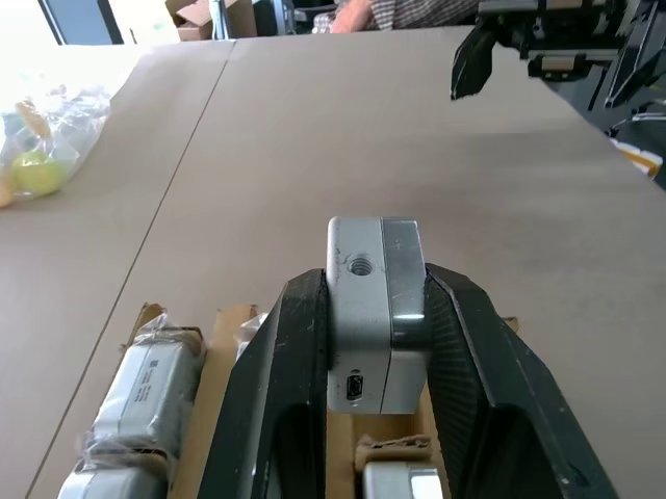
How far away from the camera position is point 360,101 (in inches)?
16.50

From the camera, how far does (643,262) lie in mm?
248

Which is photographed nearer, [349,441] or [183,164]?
[349,441]

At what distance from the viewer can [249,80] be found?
1.550 feet

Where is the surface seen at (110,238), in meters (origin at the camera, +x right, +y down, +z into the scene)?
(-0.157, -0.009, 0.287)

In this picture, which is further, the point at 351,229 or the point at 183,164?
the point at 183,164

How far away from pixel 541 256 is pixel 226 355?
20.0 cm

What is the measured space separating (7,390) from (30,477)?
0.054 m

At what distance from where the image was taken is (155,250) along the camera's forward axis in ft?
0.907

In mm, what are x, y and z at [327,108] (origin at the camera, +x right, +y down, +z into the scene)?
(-5, -143, 411)

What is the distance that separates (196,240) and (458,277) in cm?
22.9

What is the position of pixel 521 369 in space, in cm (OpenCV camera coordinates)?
(2.9, 1.8, 6.3)

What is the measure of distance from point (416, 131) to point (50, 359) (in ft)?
1.067

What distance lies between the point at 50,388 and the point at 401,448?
17.8 centimetres

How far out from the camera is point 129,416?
0.142m

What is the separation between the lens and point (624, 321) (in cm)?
21.7

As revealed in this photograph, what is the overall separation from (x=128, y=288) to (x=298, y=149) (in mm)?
184

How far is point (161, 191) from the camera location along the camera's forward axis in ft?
1.069

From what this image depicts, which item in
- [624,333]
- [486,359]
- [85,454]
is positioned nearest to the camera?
[486,359]

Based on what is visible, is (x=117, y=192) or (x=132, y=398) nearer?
(x=132, y=398)

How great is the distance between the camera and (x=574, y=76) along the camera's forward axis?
27.4 centimetres

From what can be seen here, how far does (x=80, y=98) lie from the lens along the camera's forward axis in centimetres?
36.7

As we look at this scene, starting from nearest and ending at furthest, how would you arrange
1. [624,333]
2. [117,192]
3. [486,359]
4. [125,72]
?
1. [486,359]
2. [624,333]
3. [117,192]
4. [125,72]
